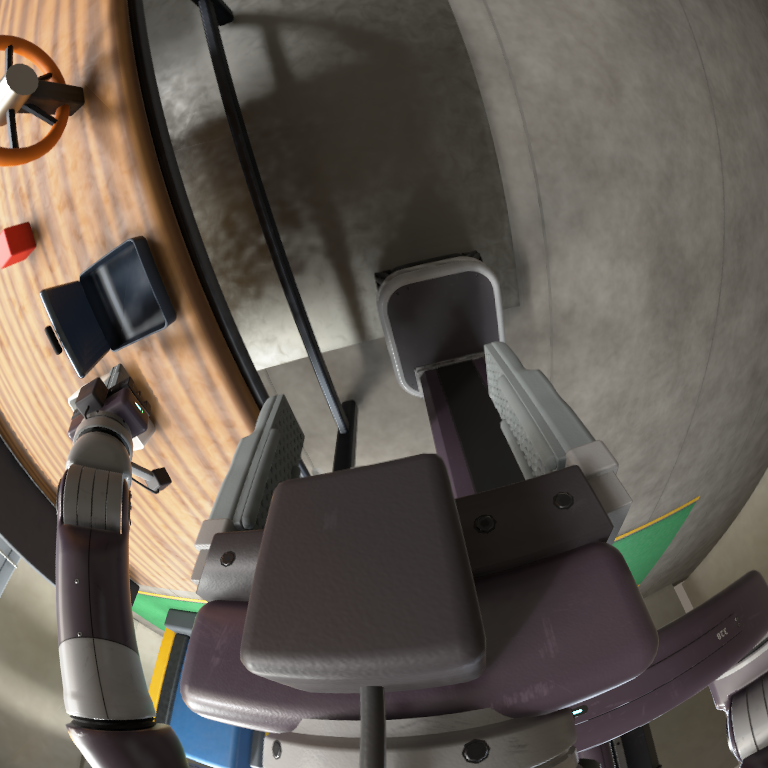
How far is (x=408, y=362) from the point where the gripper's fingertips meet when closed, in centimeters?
96.8

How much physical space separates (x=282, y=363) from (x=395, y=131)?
101.4 centimetres

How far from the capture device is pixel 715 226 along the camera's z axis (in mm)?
1010

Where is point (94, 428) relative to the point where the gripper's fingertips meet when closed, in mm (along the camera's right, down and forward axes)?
(-288, 39, 86)

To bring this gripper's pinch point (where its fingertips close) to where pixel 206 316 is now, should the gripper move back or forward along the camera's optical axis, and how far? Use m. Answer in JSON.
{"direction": "forward", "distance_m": 0.252}

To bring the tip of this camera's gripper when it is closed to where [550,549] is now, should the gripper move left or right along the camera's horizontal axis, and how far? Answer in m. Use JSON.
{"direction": "right", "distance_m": 0.030}

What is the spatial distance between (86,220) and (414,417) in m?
1.42

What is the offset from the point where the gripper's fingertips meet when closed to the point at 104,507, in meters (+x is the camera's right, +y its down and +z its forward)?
(-0.224, 0.093, 0.032)

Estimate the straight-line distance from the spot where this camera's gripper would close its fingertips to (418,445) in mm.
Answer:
1513

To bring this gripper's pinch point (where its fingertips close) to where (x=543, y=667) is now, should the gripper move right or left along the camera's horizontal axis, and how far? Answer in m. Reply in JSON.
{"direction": "right", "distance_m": 0.023}

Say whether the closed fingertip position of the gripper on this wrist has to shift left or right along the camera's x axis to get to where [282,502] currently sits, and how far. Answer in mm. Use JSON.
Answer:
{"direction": "left", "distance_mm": 19}

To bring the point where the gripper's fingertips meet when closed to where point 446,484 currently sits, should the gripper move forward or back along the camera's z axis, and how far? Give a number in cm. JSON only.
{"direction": "back", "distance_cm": 10.9}

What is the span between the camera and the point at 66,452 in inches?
20.81

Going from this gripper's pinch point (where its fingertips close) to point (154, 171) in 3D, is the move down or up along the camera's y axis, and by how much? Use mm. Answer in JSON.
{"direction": "up", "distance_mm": 279}

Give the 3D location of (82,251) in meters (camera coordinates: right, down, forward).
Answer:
(-0.444, -0.195, 0.327)

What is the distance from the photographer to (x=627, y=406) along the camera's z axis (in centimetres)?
156.8

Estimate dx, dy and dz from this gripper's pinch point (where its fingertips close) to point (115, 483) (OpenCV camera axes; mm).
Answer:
(-225, 78, 50)

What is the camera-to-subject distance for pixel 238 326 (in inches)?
50.36

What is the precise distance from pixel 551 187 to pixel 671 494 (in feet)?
9.23

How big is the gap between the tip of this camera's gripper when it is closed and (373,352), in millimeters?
1219
